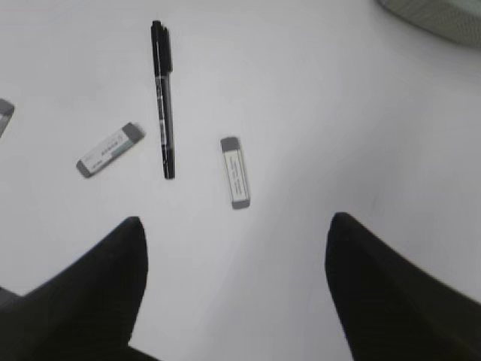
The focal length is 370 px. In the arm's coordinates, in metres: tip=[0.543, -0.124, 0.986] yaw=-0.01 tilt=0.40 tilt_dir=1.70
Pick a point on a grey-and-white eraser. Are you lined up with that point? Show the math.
Grey-and-white eraser: at (231, 144)
Spot straight below the gripper: (247, 189)
Offset right in the image ≈ -0.014 m
Offset up in the image ≈ 0.039 m
Image right, in the arm's axes = (cos(yaw), sin(yaw)) = (cos(-0.01), sin(-0.01)) = (1.000, -0.010)
Image up, in the arm's axes = (-sin(yaw), cos(yaw)) = (0.010, 1.000)
Move = offset right × image right + offset up × image up = -0.014 × (1.000, -0.010) + 0.039 × (0.010, 1.000) = (-0.014, 0.039) m
Target = tip + move = (0.543, -0.124) + (-0.014, 0.039) = (0.529, -0.085) m
Distance to move = √((-0.014)² + 0.039²) = 0.041 m
Lined up (within 0.02 m)? 0.041 ≥ 0.02, so no
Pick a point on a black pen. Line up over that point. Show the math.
Black pen: at (161, 39)
Spot straight below the gripper: (247, 189)
Offset right in the image ≈ -0.072 m
Offset up in the image ≈ 0.126 m
Image right, in the arm's axes = (cos(yaw), sin(yaw)) = (cos(-0.01), sin(-0.01)) = (1.000, -0.010)
Image up, in the arm's axes = (-sin(yaw), cos(yaw)) = (0.010, 1.000)
Move = offset right × image right + offset up × image up = -0.072 × (1.000, -0.010) + 0.126 × (0.010, 1.000) = (-0.071, 0.127) m
Target = tip + move = (0.543, -0.124) + (-0.071, 0.127) = (0.472, 0.003) m
Distance to move = √((-0.071)² + 0.127²) = 0.145 m
Lined up to begin with (within 0.02 m)? 0.145 ≥ 0.02, so no
